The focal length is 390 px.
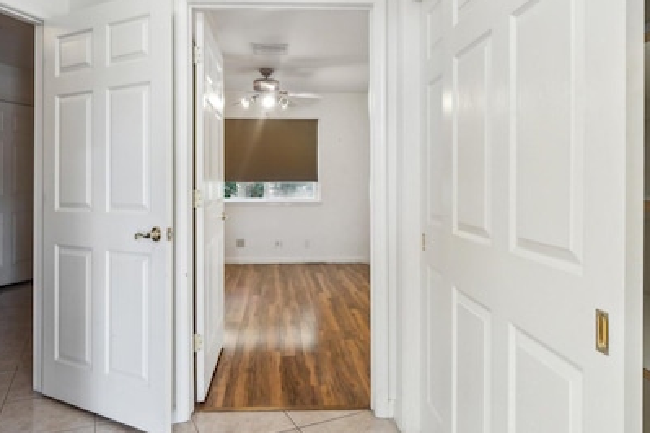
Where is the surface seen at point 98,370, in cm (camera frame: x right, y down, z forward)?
(-112, 74, 195)

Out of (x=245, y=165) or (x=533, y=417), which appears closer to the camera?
(x=533, y=417)

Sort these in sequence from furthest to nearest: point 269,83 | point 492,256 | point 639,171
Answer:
point 269,83 > point 492,256 > point 639,171

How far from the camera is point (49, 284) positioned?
6.73ft

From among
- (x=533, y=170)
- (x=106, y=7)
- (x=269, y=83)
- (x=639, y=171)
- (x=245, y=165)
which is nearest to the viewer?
(x=639, y=171)

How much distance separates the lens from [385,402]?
2.04 m

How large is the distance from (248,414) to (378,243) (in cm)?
108

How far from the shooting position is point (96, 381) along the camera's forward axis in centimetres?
196

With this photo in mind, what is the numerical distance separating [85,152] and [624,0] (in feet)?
6.85

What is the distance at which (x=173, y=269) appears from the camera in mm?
1872

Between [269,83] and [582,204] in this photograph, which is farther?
[269,83]

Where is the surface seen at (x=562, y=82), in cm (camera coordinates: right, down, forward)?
(48, -28, 81)

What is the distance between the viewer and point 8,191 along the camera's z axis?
416 cm

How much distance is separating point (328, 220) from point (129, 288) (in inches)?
156

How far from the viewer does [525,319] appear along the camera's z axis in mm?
987

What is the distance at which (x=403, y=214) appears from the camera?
6.23 feet

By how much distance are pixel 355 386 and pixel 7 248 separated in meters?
4.10

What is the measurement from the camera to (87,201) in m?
1.90

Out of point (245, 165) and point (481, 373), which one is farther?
point (245, 165)

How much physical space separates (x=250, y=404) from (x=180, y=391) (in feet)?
1.24

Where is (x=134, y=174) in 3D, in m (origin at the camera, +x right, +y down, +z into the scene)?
(-0.90, -0.20, 1.79)

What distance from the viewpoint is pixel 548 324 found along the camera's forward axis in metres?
0.91

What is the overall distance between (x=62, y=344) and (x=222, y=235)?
108 centimetres
